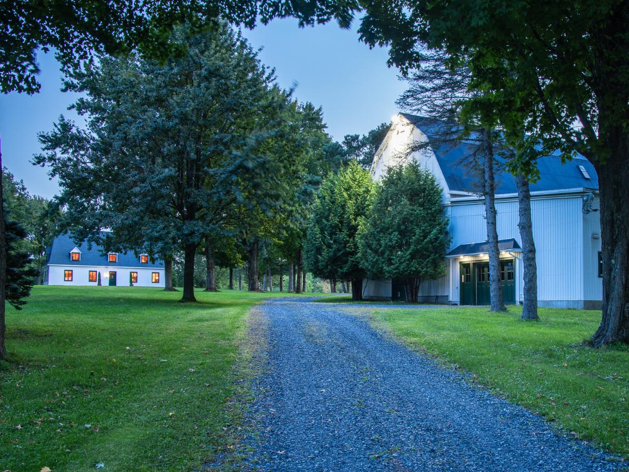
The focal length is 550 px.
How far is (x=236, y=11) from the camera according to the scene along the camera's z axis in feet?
36.2

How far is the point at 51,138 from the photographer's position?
25.7 metres

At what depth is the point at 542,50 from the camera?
9.19 m

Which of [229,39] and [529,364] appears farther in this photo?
[229,39]

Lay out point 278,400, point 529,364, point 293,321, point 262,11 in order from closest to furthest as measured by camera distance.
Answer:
point 278,400, point 529,364, point 262,11, point 293,321

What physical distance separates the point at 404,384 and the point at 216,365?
11.4 feet

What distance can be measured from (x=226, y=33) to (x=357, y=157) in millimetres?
31694

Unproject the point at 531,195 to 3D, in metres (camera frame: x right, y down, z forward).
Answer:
(9.88, -1.86, 24.31)

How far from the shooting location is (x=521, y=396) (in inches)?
276

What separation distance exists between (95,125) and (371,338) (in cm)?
1850

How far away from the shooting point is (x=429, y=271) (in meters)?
28.2

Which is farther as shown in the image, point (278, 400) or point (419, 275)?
point (419, 275)

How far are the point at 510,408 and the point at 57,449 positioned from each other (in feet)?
16.4

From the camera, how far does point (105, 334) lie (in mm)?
13922

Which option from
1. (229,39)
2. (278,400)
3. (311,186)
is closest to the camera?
(278,400)

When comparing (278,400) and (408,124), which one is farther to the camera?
(408,124)

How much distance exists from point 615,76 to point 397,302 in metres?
21.1

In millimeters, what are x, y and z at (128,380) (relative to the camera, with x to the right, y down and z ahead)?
(-2760, 2198, 8698)

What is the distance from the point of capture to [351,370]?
29.9 feet

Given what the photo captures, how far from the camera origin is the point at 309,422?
20.4 ft

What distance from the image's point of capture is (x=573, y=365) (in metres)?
8.92

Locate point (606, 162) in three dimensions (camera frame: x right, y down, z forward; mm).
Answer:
(6044, -1543, 10885)

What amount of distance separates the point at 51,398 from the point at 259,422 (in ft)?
9.73
